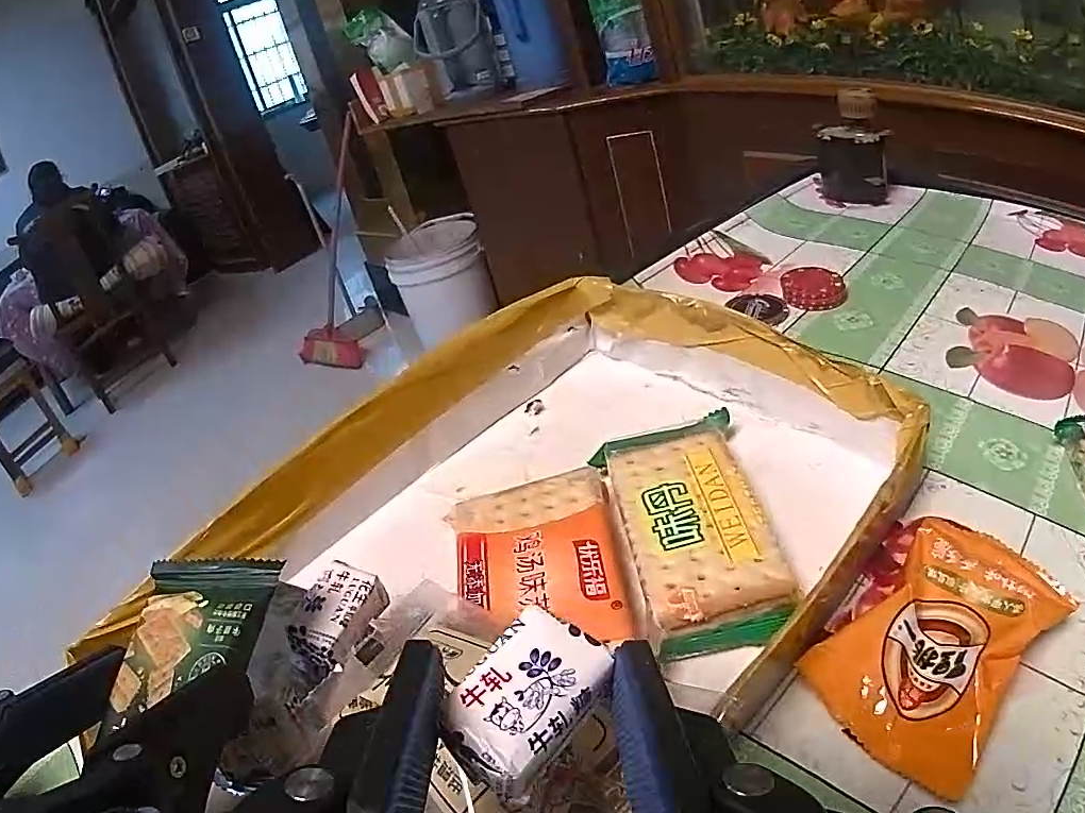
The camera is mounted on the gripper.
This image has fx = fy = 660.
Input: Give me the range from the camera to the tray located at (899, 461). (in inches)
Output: Approximately 7.3 inches.
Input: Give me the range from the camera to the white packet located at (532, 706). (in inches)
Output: Approximately 4.4 inches.
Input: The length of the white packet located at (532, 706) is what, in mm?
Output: Approximately 33 millimeters.
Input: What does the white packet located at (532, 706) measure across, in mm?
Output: Approximately 21 millimeters.
